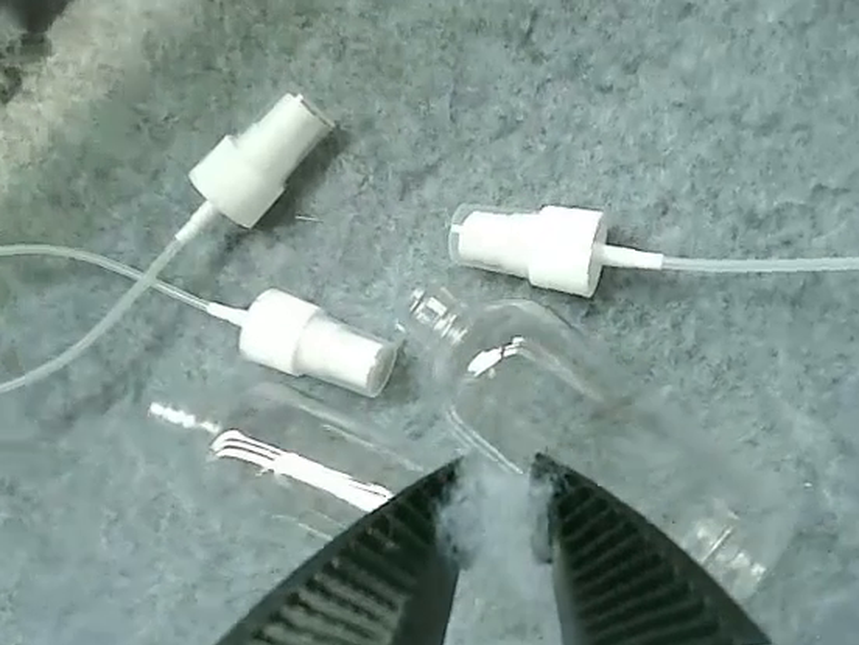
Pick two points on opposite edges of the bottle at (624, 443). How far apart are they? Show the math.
Physical span ≈ 12.9 cm
Edge pixels: (402, 318), (790, 537)
Span in the image = sqrt((790 - 402)^2 + (537 - 318)^2) = 446 px
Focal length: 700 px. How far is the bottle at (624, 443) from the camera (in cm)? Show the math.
Depth = focal length * physical span / span in the image = 700 * 12.9 / 446 = 20.2 cm
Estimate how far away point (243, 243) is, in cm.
22.1
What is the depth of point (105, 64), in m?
0.226
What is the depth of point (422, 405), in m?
0.214
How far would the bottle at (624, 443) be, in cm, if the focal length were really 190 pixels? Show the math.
Depth = focal length * physical span / span in the image = 190 * 12.9 / 446 = 5.5 cm
